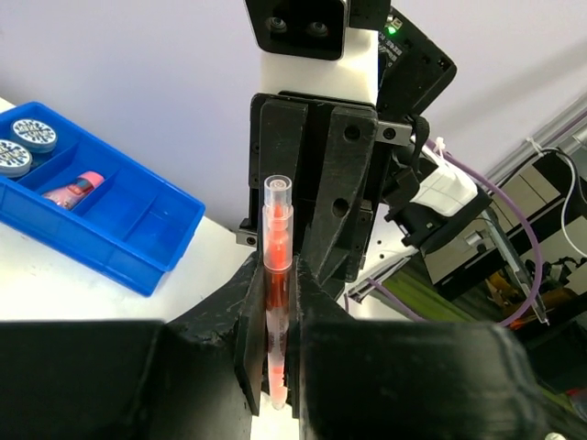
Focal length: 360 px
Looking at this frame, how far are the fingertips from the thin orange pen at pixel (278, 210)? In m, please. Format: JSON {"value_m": 0.039}
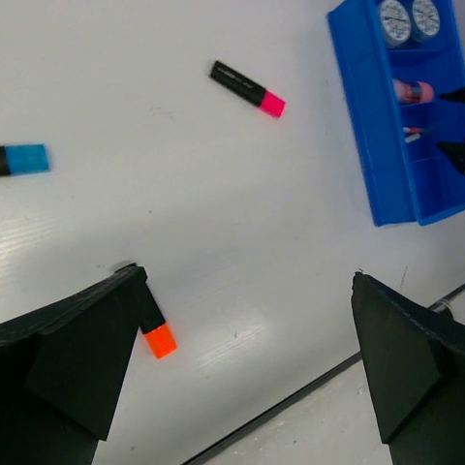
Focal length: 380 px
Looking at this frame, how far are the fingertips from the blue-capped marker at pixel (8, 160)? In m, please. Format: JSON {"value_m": 0.305}
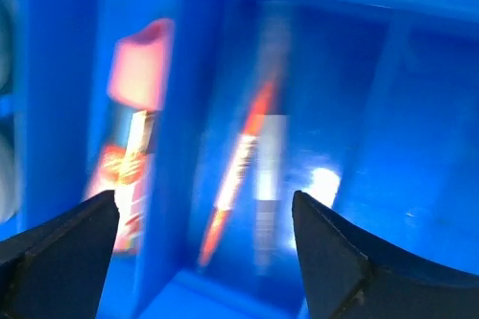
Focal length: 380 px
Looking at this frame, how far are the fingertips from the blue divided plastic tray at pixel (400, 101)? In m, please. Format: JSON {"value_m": 0.109}
